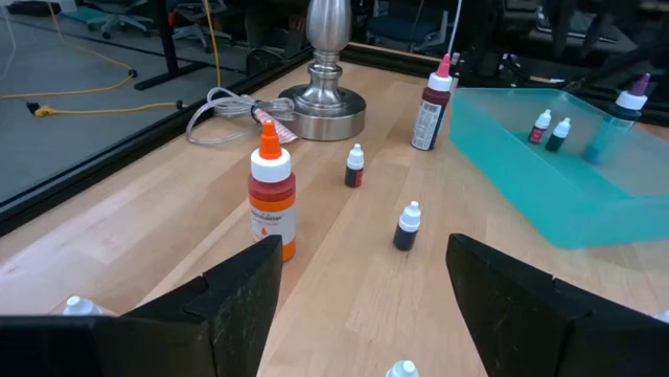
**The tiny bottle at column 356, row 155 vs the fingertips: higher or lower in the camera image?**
higher

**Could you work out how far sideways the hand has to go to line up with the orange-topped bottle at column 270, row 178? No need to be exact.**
left: 6 centimetres

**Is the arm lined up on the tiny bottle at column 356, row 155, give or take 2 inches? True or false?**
true

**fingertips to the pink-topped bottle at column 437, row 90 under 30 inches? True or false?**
true

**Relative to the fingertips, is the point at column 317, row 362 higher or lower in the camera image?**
lower

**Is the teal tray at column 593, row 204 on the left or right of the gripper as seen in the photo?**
right

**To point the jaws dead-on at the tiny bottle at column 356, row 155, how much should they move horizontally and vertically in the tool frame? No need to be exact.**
right: 1 centimetre, then down: 3 centimetres

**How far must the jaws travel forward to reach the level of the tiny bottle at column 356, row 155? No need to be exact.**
about 25 centimetres

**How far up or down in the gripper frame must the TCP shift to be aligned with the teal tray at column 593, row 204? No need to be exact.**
down: 5 centimetres

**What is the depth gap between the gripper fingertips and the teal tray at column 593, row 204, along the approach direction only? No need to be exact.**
about 17 centimetres

